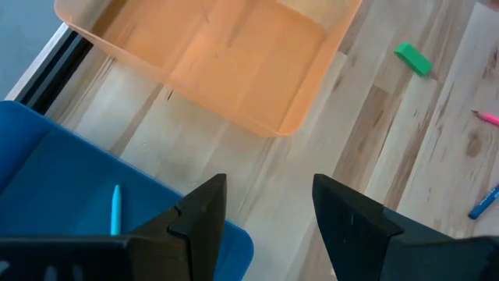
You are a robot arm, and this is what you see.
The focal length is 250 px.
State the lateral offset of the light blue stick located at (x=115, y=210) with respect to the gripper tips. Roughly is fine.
6 in to the left, roughly.
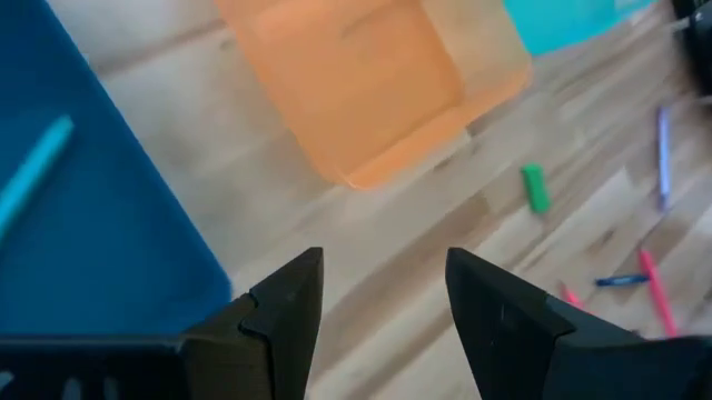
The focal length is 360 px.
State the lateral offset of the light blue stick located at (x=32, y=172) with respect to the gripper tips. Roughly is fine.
8 in to the left, roughly.
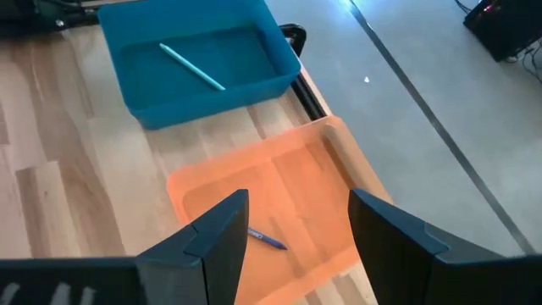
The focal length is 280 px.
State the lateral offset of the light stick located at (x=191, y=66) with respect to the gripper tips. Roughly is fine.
6 in to the left, roughly.
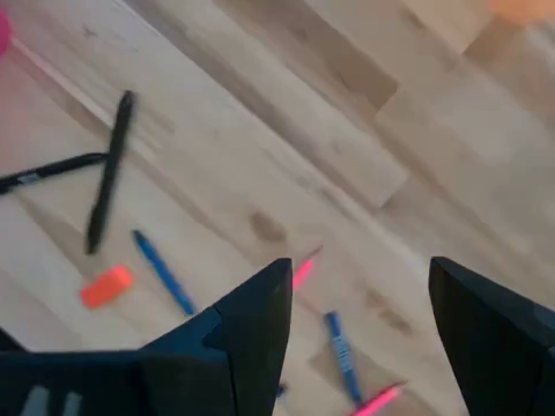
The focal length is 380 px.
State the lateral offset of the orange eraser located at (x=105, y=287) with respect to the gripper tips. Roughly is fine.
8 in to the left, roughly.
